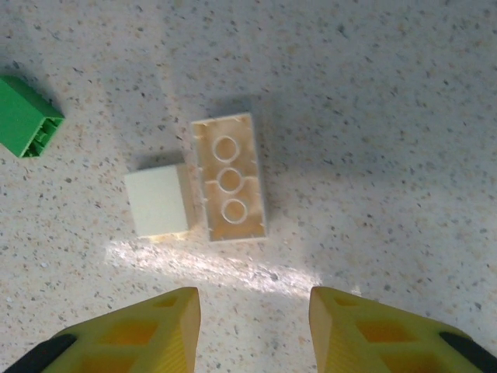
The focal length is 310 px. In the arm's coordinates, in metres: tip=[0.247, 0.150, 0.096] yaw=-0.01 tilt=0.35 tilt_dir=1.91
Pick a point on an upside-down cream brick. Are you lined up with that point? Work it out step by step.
Upside-down cream brick: pixel (227, 177)
Going straight down, the gripper lands at: (271, 229)
Offset right in the picture ≈ -0.020 m
Offset up in the picture ≈ 0.033 m
Picture right, in the arm's axes = (cos(yaw), sin(yaw)) = (cos(-0.01), sin(-0.01)) = (1.000, -0.010)
Picture up, in the arm's axes = (-sin(yaw), cos(yaw)) = (0.010, 1.000)
Move = offset right · picture right + offset up · picture up = -0.020 · (1.000, -0.010) + 0.033 · (0.010, 1.000) = (-0.020, 0.033) m
Goal = tip + move = (0.247, 0.150) + (-0.020, 0.033) = (0.227, 0.183) m
Length of the move = √((-0.020)² + 0.033²) = 0.039 m
Lined up (within 0.02 m)? 0.039 ≥ 0.02, so no
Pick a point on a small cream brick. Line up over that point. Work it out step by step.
Small cream brick: pixel (159, 200)
Going straight down, the gripper lands at: (271, 229)
Offset right in the picture ≈ -0.060 m
Offset up in the picture ≈ 0.019 m
Picture right, in the arm's axes = (cos(yaw), sin(yaw)) = (cos(-0.01), sin(-0.01)) = (1.000, -0.010)
Picture up, in the arm's axes = (-sin(yaw), cos(yaw)) = (0.010, 1.000)
Move = offset right · picture right + offset up · picture up = -0.060 · (1.000, -0.010) + 0.019 · (0.010, 1.000) = (-0.060, 0.020) m
Goal = tip + move = (0.247, 0.150) + (-0.060, 0.020) = (0.187, 0.170) m
Length of the move = √((-0.060)² + 0.020²) = 0.063 m
Lined up already (within 0.02 m)? 0.063 ≥ 0.02, so no
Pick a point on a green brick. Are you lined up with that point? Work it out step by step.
Green brick: pixel (29, 116)
Going straight down, the gripper lands at: (271, 229)
Offset right in the picture ≈ -0.135 m
Offset up in the picture ≈ 0.067 m
Picture right, in the arm's axes = (cos(yaw), sin(yaw)) = (cos(-0.01), sin(-0.01)) = (1.000, -0.010)
Picture up, in the arm's axes = (-sin(yaw), cos(yaw)) = (0.010, 1.000)
Move = offset right · picture right + offset up · picture up = -0.135 · (1.000, -0.010) + 0.067 · (0.010, 1.000) = (-0.134, 0.068) m
Goal = tip + move = (0.247, 0.150) + (-0.134, 0.068) = (0.113, 0.218) m
Length of the move = √((-0.134)² + 0.068²) = 0.150 m
Lined up (within 0.02 m)? 0.150 ≥ 0.02, so no
